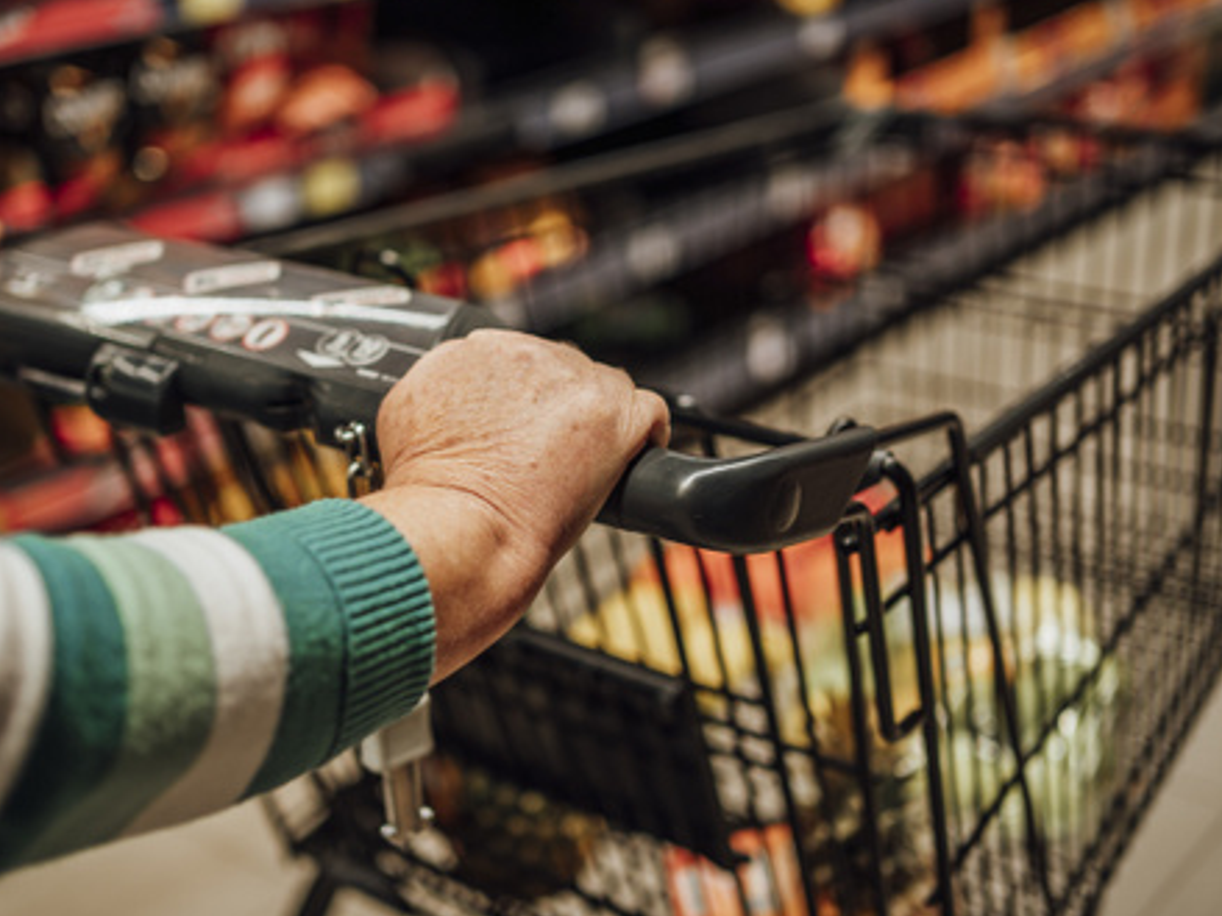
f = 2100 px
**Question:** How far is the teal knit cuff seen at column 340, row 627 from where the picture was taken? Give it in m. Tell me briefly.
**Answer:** Estimated at 0.747 m.

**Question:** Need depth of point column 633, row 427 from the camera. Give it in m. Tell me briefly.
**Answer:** Approximately 0.831 m.

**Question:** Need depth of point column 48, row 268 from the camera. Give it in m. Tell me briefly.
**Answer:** 1.051 m or so.

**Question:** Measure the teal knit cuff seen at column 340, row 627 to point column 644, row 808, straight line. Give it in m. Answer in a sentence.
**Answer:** The distance is about 0.331 m.

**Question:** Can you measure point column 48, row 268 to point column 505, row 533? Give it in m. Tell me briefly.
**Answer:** Somewhere around 0.365 m.

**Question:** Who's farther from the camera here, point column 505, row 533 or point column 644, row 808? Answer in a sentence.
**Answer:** Point column 644, row 808, it's more distant.

